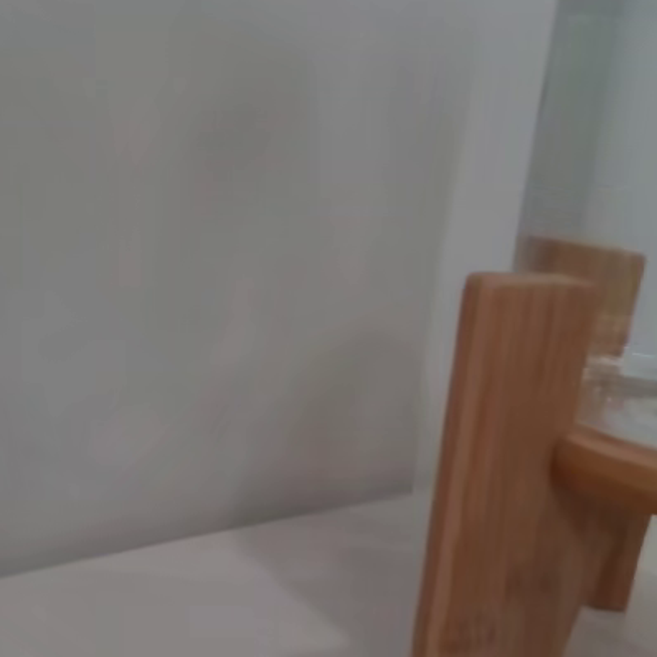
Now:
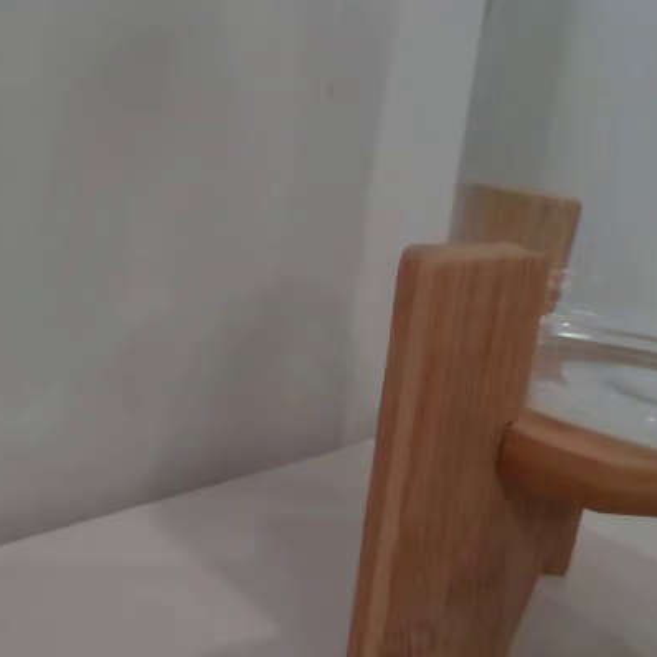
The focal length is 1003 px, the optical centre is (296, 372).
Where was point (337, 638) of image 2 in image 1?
[403, 651]
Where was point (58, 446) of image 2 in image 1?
[149, 472]
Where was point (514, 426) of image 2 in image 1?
[566, 437]
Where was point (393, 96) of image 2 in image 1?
[463, 164]
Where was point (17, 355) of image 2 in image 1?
[118, 386]
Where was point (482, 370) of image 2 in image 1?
[537, 384]
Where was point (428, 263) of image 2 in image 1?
[488, 287]
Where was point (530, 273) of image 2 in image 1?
[580, 300]
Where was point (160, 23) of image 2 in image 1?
[255, 95]
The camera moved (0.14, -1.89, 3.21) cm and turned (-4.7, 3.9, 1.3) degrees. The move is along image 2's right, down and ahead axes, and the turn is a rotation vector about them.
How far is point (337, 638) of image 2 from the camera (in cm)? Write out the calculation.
Same point in image 1: (403, 651)
Lens distortion: small
Corrected for the turn = (403, 651) rotated by (4.7, -3.9, -1.3) degrees = (338, 561)
Disparity in y = 561 - 638 = -77 px
Pixels from centre = 561 - 372 = 189 px
Depth = (focal length · move down - pixels from centre · move ahead) / disparity = (1003 · (-1.89) - 189 · 3.21) / (-77) = (-1895.67 - 606.69) / (-77) = -2502.36 / (-77) = 32.5 cm
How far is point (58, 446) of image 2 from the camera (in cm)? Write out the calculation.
Same point in image 1: (149, 472)
Lens distortion: small
Corrected for the turn = (149, 472) rotated by (4.7, -3.9, -1.3) degrees = (81, 394)
Disparity in y = 394 - 446 = -52 px
Pixels from centre = 394 - 372 = 22 px
Depth = (focal length · move down - pixels from centre · move ahead) / disparity = (1003 · (-1.89) - 22 · 3.21) / (-52) = (-1895.67 - 70.62) / (-52) = -1966.29 / (-52) = 37.8 cm
